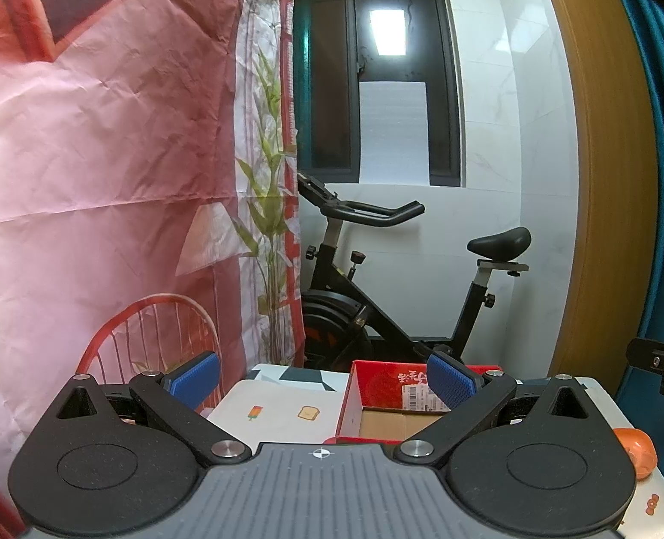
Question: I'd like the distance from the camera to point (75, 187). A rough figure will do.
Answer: 27 centimetres.

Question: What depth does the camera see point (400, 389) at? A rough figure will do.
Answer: 61 centimetres.

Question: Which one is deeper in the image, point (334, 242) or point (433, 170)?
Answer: Point (433, 170).

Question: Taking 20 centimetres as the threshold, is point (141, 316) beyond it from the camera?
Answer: Yes.

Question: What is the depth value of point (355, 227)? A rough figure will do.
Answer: 142 centimetres.

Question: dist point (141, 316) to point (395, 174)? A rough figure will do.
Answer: 131 centimetres.

